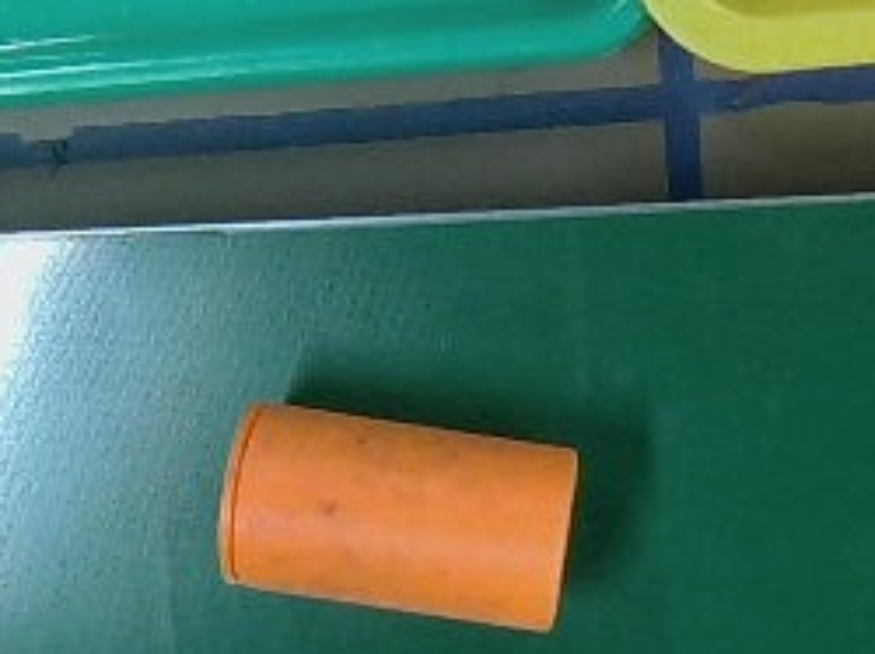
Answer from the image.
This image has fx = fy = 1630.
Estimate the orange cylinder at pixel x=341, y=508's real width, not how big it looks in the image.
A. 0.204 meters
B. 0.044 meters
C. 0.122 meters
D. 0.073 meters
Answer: B. 0.044 meters
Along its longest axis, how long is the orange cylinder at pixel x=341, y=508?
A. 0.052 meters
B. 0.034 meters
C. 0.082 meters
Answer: C. 0.082 meters
